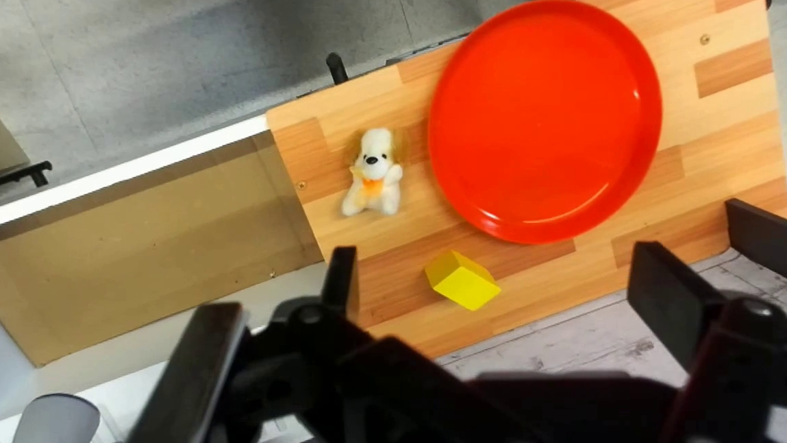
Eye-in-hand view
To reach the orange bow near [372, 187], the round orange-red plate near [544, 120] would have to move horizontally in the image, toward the left.
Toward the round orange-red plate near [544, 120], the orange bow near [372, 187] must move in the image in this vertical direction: up.
